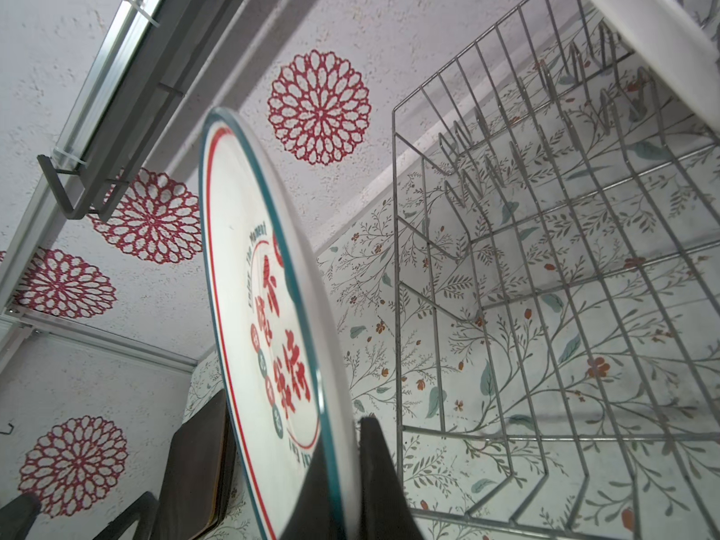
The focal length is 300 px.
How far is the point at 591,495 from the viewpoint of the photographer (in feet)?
0.747

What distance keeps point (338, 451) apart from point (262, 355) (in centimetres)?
12.2

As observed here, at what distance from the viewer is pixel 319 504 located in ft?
0.205

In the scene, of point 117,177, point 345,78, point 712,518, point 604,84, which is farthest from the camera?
point 345,78

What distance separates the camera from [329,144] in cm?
53.8

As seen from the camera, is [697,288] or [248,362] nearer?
[248,362]

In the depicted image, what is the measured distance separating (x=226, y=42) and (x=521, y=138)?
1.394 feet

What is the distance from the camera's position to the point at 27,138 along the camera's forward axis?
0.439 metres

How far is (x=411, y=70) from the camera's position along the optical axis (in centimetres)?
48.1

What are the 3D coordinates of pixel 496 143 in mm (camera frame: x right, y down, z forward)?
(193, -169, 431)

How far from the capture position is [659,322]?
241 mm

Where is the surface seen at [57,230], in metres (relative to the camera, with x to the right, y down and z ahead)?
(-0.563, -0.069, 0.545)

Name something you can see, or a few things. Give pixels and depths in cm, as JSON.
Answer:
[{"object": "silver dish rack", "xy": [579, 281], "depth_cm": 27.3}]

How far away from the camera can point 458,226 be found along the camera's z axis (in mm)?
414

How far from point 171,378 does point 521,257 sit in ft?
2.998

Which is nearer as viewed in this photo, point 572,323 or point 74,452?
point 572,323

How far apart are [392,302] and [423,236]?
0.326 ft

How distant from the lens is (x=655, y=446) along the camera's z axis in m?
0.217
